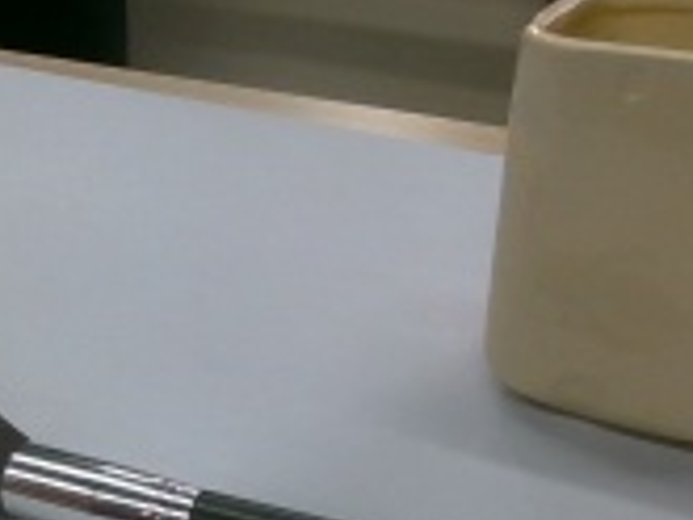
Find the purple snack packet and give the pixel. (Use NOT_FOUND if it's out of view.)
NOT_FOUND
I want to know how far the point at <514, 463> is from the camera. Use a full sentence.
The distance between the lens and the point at <514, 463> is 26 centimeters.
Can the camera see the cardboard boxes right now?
No.
